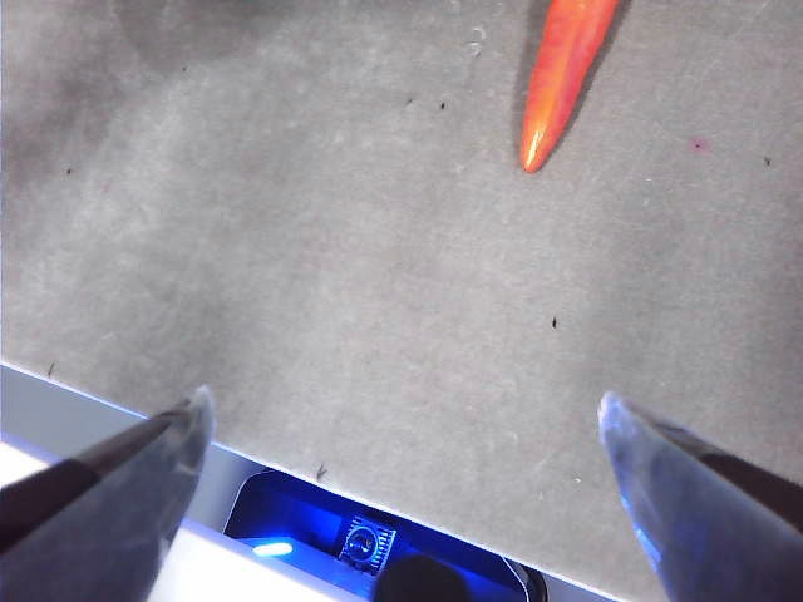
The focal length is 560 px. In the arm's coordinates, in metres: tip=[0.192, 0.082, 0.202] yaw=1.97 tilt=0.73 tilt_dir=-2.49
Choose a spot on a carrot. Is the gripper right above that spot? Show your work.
Carrot: pixel (575, 28)
Where the gripper would land: (486, 459)
Error right in the image ~ 0.065 m
Error up in the image ~ 0.243 m
Image right, in the arm's axes = (cos(yaw), sin(yaw)) = (cos(1.97), sin(1.97)) = (-0.389, 0.921)
Image up, in the arm's axes = (-sin(yaw), cos(yaw)) = (-0.921, -0.389)
Move = error right * image right + error up * image up = 0.065 * (-0.389, 0.921) + 0.243 * (-0.921, -0.389) = (-0.249, -0.035) m
Target = tip + move = (0.192, 0.082) + (-0.249, -0.035) = (-0.057, 0.047) m
Length of the move = sqrt((-0.249)**2 + (-0.035)**2) = 0.251 m
Lined up (within 0.02 m)? 0.251 >= 0.02, so no
